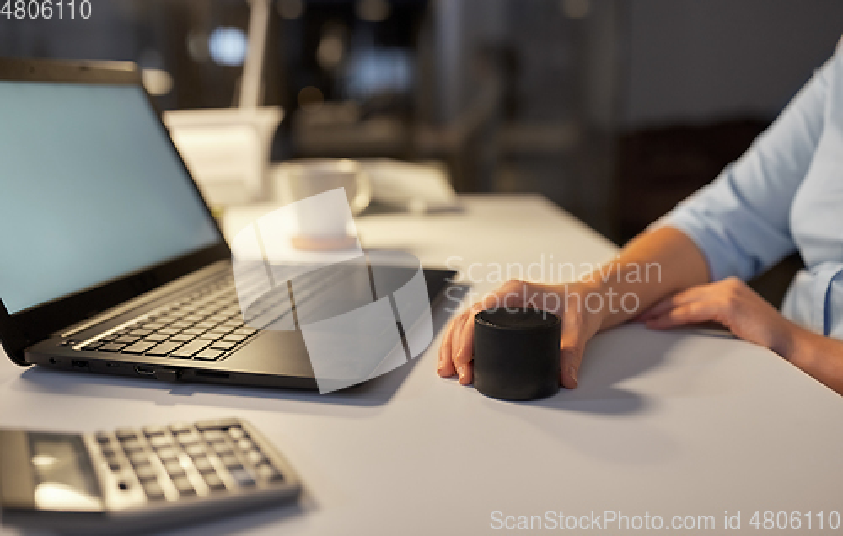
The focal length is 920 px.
- will need to grip the white cup at (319, 184), how wide is it
- 10.6 cm.
- What's the depth of the white cup at (319, 184) in this frame?
- 108.4 cm.
